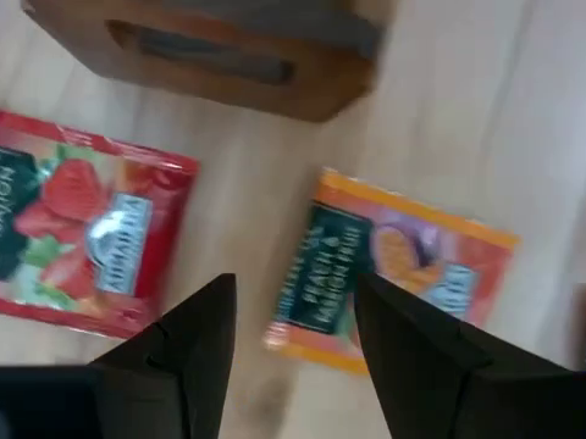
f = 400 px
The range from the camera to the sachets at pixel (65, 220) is 12.3 centimeters.
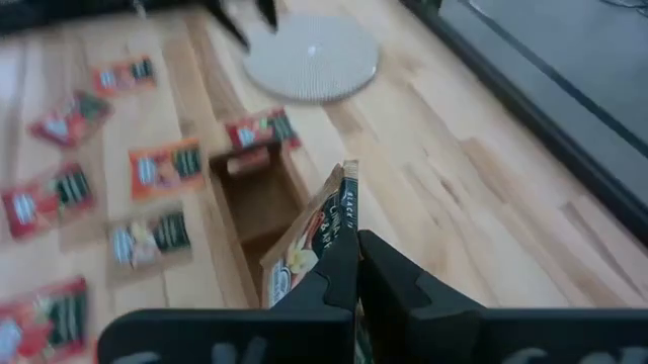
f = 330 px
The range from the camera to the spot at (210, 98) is 42.6 centimeters.
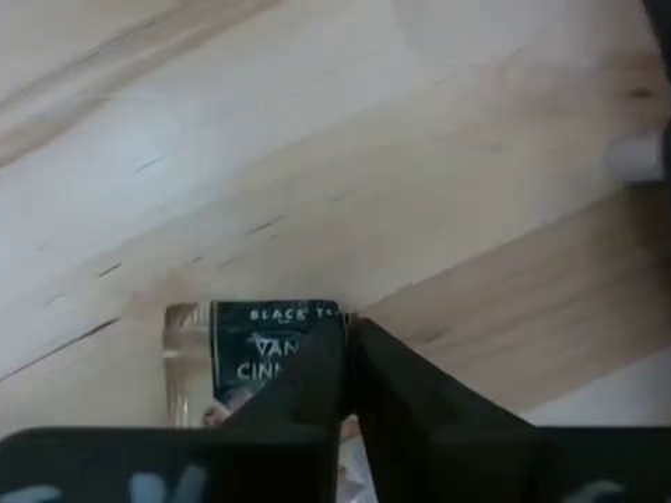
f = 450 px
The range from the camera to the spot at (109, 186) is 10.7 centimeters.
